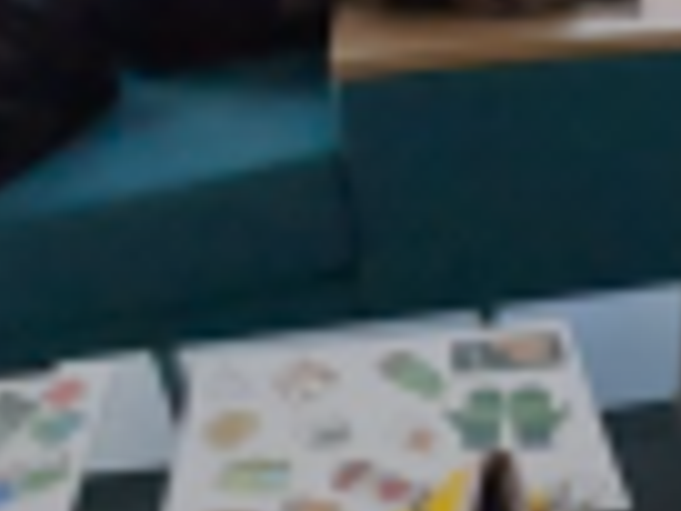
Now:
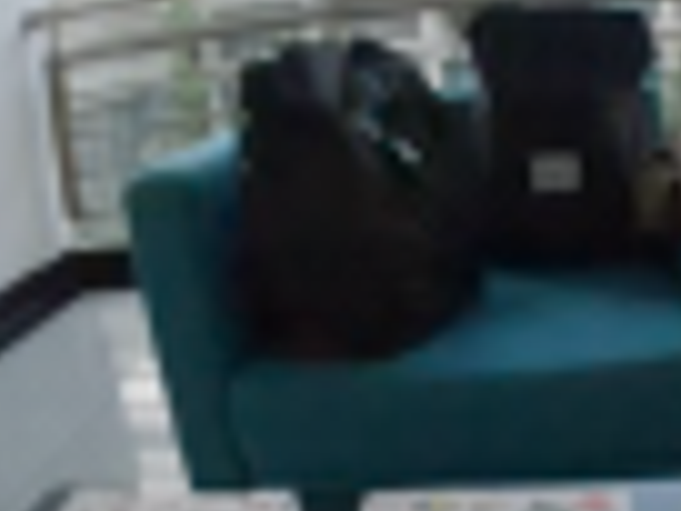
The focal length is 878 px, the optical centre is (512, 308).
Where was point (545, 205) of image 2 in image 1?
out of view
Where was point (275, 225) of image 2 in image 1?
out of view
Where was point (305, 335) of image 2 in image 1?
out of view
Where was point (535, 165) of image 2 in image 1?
out of view
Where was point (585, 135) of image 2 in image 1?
out of view
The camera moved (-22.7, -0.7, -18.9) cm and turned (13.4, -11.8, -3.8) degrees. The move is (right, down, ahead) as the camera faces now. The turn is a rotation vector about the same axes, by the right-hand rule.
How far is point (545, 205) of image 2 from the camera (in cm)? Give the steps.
Match in image 1: out of view, so can't triangulate
Depth ≈ 136.0 cm
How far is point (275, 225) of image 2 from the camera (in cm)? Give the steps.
Match in image 1: out of view, so can't triangulate
Depth ≈ 101.1 cm
